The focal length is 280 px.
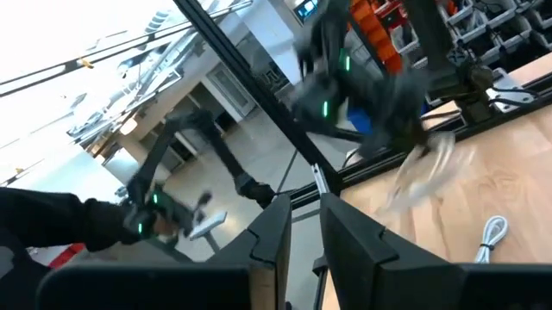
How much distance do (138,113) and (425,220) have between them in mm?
5456

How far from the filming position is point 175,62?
5137 millimetres

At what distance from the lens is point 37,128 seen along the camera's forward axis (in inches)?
159.66

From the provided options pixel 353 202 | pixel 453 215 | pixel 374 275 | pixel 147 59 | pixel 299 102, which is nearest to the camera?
pixel 374 275

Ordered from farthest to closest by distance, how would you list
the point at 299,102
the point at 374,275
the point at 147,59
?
the point at 147,59
the point at 299,102
the point at 374,275

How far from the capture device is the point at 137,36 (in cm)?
393.5

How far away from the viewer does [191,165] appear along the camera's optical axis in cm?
515.9

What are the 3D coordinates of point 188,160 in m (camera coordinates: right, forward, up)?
(-1.651, 5.200, -0.076)

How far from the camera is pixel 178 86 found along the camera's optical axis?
17.181 feet

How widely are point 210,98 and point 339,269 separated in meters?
5.667

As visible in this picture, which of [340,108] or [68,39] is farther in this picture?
[68,39]

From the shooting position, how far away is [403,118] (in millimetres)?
402

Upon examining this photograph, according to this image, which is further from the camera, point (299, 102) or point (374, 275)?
point (299, 102)

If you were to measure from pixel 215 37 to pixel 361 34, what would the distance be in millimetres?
2151

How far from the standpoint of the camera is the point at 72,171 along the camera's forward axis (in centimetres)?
436.1

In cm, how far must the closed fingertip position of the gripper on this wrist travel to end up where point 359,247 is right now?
4.2

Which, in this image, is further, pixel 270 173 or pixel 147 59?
pixel 147 59

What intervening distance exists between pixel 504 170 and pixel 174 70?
5476 millimetres

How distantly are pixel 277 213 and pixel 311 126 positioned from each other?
34.9 cm

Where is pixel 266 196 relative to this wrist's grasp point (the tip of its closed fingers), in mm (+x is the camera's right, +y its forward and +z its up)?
(-43, 780, -109)

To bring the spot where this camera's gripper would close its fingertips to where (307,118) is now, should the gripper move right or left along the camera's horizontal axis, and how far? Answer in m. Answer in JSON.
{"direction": "right", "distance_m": 0.034}

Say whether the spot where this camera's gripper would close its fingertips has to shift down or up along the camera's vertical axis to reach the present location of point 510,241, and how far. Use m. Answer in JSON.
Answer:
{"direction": "down", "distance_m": 0.099}

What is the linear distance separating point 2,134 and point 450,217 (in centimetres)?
506.7

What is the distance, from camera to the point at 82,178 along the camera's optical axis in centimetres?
443.3

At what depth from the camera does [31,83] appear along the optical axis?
2549 millimetres

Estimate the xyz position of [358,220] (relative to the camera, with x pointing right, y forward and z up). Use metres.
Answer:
(0.023, 0.080, -0.018)

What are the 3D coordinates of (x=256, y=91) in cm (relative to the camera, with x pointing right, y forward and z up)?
(-4.9, 66.4, 15.4)
